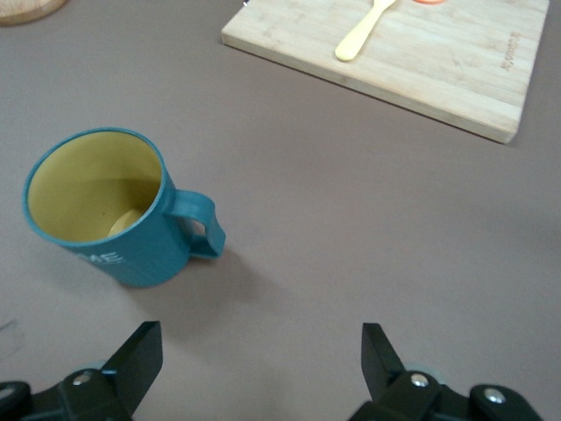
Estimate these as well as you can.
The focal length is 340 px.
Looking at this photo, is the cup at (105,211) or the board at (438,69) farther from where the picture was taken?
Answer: The board
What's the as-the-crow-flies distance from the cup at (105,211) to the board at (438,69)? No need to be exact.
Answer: 353 millimetres
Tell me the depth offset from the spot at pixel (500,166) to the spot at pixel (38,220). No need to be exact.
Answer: -124 millimetres
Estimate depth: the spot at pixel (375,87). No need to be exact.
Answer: 350 millimetres
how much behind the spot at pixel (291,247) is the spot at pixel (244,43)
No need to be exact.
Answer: 100 millimetres
